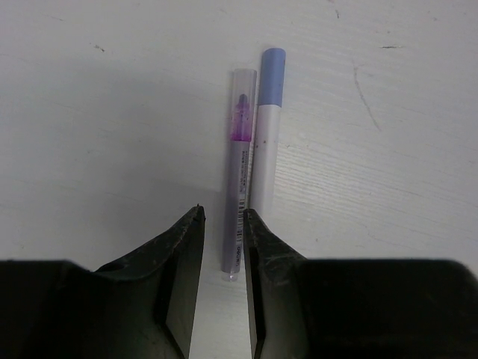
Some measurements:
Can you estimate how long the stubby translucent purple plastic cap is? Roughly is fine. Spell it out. four centimetres
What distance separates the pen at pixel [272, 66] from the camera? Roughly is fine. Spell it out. sixteen centimetres
